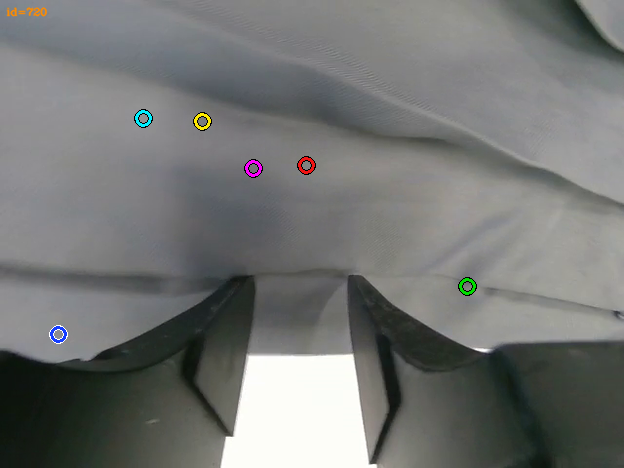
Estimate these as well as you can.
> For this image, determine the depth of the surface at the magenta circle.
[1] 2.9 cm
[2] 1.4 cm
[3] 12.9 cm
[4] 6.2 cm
3
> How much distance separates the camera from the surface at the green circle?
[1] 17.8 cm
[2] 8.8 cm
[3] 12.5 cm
1
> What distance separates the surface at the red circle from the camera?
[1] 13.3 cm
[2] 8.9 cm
1
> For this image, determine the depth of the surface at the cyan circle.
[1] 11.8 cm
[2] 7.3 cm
1
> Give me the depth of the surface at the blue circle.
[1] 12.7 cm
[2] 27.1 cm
1
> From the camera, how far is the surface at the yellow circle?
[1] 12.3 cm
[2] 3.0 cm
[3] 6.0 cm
1
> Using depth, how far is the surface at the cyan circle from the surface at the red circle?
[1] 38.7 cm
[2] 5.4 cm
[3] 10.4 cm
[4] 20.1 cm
2
